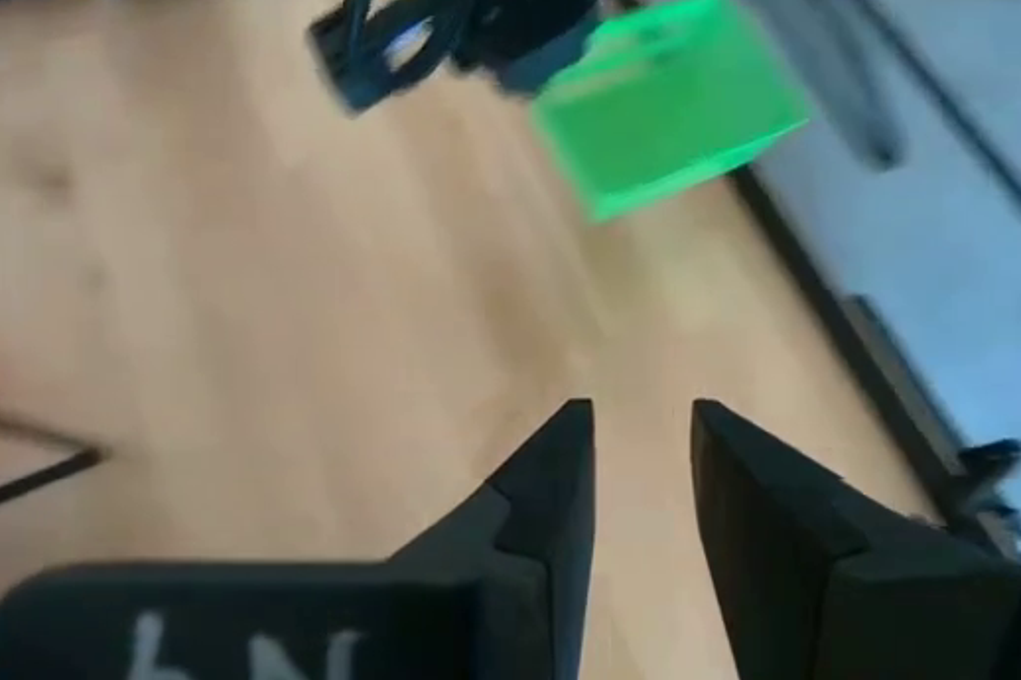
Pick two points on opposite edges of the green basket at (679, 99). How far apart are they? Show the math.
Physical size ≈ 13.6 cm
Edges: (617, 18), (709, 179)
Apparent size = √((709 - 617)² + (179 - 18)²) = 185 px
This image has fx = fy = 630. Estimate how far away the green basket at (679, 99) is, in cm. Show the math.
Distance = focal length · physical size / apparent size = 630 · 13.6 / 185 = 46.3 cm
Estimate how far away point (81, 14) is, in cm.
53.9
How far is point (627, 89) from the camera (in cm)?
48.8
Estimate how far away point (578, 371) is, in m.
0.48
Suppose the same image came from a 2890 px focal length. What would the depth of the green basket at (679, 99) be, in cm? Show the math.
Distance = focal length · physical size / apparent size = 2890 · 13.6 / 185 = 212.5 cm
